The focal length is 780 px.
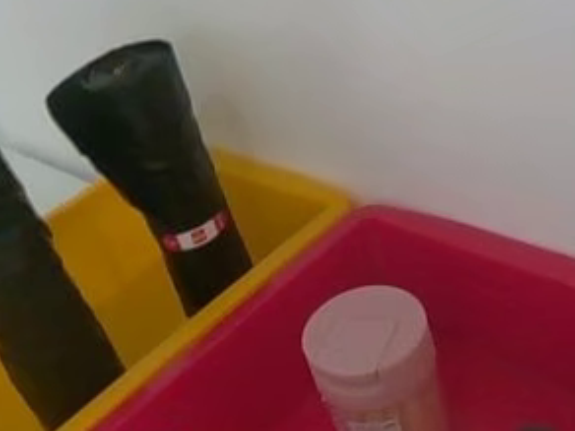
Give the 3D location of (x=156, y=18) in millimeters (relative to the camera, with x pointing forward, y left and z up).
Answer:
(449, 73, 110)

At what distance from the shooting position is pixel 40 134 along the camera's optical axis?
68.5 cm

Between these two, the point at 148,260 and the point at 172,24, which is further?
the point at 148,260

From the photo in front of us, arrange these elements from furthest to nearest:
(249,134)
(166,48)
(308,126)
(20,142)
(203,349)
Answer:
(20,142) → (249,134) → (308,126) → (166,48) → (203,349)

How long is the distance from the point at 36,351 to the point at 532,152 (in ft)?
0.77

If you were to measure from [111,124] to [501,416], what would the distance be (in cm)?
21.9

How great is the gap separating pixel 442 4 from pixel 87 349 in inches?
8.75

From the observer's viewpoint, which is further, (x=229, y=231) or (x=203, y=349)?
(x=229, y=231)

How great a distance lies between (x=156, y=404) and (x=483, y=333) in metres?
0.15

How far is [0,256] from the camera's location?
329mm

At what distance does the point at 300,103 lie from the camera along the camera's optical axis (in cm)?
40.0

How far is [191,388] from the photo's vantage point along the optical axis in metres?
0.33

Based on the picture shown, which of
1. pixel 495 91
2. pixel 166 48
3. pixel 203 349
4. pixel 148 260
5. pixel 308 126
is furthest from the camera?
pixel 148 260

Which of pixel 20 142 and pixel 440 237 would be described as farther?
pixel 20 142

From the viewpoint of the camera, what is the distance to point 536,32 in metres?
0.28

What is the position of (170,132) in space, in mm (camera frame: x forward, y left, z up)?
(369, 54, 38)

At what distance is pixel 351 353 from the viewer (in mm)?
287

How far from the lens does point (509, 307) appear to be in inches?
13.34

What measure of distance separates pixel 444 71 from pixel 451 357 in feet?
0.46

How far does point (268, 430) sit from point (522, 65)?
20.2 cm

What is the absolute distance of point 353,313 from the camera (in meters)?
0.30

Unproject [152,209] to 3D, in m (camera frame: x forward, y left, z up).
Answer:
(0.387, 0.066, 0.002)

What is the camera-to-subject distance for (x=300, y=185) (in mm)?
423
